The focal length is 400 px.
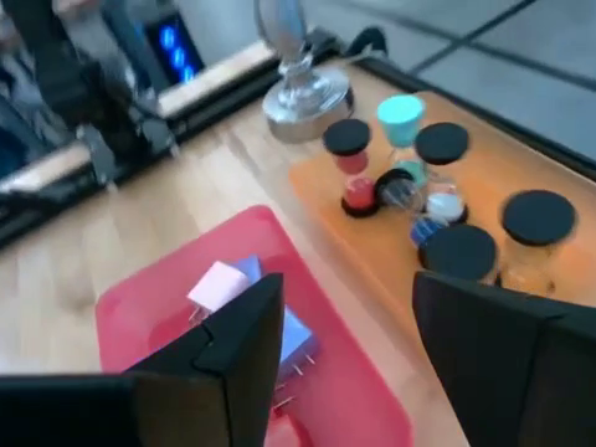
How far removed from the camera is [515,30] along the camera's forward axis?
2075 millimetres

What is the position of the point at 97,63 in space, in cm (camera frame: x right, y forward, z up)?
(-25.5, 52.2, 20.3)

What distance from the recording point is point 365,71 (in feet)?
2.051

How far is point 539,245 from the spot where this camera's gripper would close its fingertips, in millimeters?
203

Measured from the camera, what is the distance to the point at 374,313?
0.363 m

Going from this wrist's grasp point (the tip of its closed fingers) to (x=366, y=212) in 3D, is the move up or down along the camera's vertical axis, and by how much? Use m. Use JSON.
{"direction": "up", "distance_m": 0.030}

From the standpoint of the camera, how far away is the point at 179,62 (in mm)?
2340

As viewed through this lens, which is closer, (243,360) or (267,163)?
(243,360)

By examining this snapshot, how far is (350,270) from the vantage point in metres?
0.401

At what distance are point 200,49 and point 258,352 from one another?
269.3cm

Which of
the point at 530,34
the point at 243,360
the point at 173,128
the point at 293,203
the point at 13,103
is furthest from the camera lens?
the point at 530,34

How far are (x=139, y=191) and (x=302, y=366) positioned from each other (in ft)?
1.243

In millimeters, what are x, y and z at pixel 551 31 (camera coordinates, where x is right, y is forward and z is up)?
(1288, 1969, 973)

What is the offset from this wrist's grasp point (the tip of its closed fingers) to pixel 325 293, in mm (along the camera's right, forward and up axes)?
(12, 284, -50)

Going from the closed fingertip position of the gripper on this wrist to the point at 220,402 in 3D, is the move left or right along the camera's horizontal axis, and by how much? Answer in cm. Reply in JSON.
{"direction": "left", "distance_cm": 2.7}

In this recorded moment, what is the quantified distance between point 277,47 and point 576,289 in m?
0.411

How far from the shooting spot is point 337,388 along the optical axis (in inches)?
12.96

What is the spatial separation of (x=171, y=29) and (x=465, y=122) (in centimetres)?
222.7

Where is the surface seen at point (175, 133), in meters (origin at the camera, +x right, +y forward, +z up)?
(-0.190, 0.636, 0.140)

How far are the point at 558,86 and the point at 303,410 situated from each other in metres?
1.916

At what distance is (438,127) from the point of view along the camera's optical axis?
13.66 inches

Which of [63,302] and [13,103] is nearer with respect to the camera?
[63,302]

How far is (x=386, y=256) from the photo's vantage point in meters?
0.397

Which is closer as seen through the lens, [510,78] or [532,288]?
[532,288]

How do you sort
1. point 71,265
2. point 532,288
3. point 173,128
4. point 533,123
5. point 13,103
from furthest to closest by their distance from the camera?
point 13,103
point 533,123
point 173,128
point 71,265
point 532,288

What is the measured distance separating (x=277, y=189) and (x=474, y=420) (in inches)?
17.64

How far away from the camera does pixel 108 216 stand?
1.899 feet
